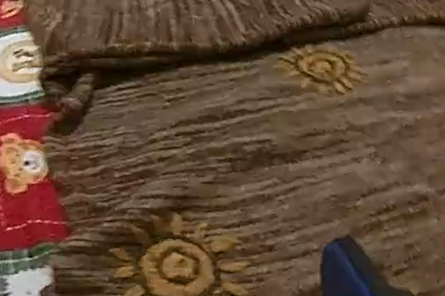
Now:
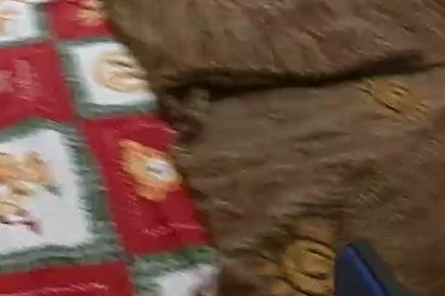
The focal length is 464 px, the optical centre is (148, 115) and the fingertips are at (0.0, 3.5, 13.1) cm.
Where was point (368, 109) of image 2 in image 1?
[286, 82]
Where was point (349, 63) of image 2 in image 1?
[269, 31]
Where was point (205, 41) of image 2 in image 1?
[111, 21]
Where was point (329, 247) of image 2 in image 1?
[197, 246]
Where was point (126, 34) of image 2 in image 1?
[33, 22]
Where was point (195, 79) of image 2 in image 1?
[78, 63]
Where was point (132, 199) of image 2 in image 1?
out of view
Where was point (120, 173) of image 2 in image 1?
out of view
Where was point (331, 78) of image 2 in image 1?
[246, 49]
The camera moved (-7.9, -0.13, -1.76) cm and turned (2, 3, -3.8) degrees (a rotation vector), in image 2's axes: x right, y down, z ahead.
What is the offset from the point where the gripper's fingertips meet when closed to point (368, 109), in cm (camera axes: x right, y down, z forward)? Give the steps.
In image 1: (286, 82)
Lens distortion: too large to triangulate
Depth ≈ 28.2 cm
Right of the camera ≈ 14.5 cm
Down from the camera ≈ -0.4 cm
From the fingertips = (right, down, depth) − fingertips = (14.5, -0.4, 28.2) − (0.0, 3.5, 13.1) = (14.5, -3.9, 15.1) cm
Between the fingers? no
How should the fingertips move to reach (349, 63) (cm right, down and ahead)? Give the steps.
In image 1: (269, 31)
Lens distortion: too large to triangulate
Depth ≈ 31.0 cm
Right of the camera ≈ 14.5 cm
Down from the camera ≈ -3.7 cm
From the fingertips = (right, down, depth) − fingertips = (14.5, -3.7, 31.0) − (0.0, 3.5, 13.1) = (14.5, -7.2, 17.9) cm
Between the fingers? no
